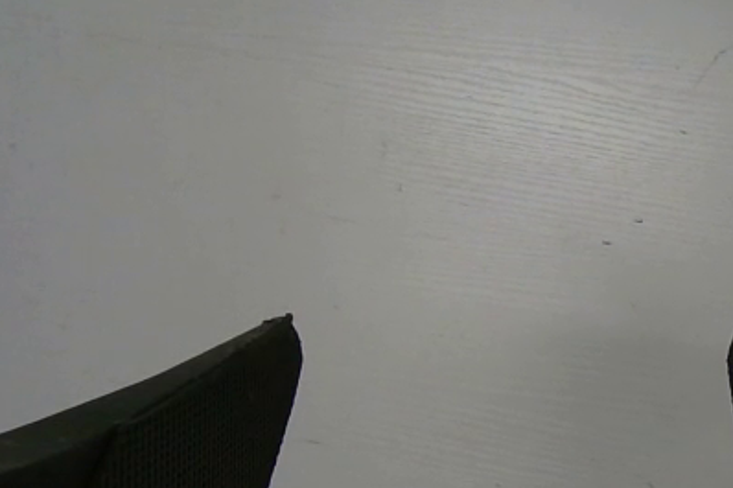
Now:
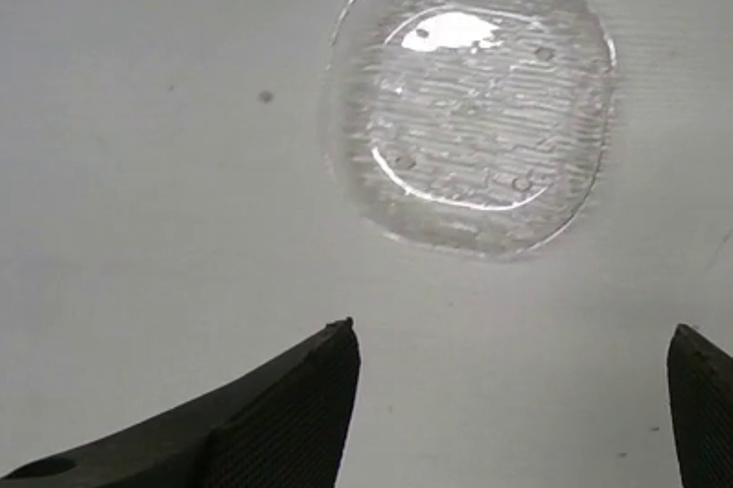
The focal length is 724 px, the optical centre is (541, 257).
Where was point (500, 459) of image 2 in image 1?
[493, 241]
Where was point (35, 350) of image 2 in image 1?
[76, 114]
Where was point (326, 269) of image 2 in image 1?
[362, 59]
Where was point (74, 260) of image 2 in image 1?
[132, 35]
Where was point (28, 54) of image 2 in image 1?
out of view
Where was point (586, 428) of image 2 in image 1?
[576, 216]
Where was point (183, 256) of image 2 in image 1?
[234, 39]
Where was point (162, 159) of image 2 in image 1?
out of view
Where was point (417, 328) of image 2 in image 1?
[435, 116]
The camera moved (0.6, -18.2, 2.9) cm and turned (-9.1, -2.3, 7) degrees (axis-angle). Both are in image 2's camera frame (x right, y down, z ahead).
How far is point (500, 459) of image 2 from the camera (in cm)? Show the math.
Match in image 1: (493, 241)
Lens distortion: small
Corrected for the turn = (493, 241) rotated by (9.1, 2.3, -7) degrees = (513, 129)
Shift in y = 129 - 459 = -330 px
Pixels from centre = 129 - 257 = -128 px
Depth = (focal length * move down - pixels from centre * move ahead) / shift = (724 * (-18.2) - (-128) * 2.9) / (-330) = (-13176.8 - (-371.2)) / (-330) = -12805.6 / (-330) = 38.8 cm
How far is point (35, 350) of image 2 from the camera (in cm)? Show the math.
Match in image 1: (76, 114)
Lens distortion: too large to triangulate
Depth ≈ 42.1 cm
